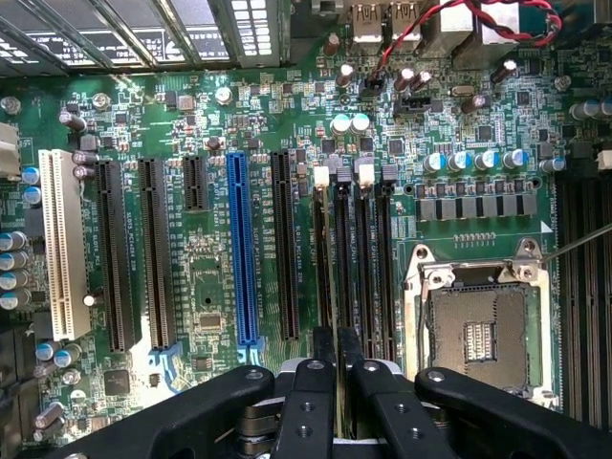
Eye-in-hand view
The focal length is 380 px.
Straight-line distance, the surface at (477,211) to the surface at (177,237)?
Around 149 mm, point to point.
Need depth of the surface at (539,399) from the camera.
About 194 mm from the camera.
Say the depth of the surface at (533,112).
Roughly 191 mm from the viewpoint.
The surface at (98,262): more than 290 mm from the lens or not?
No
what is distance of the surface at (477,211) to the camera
Depth: 186 mm.
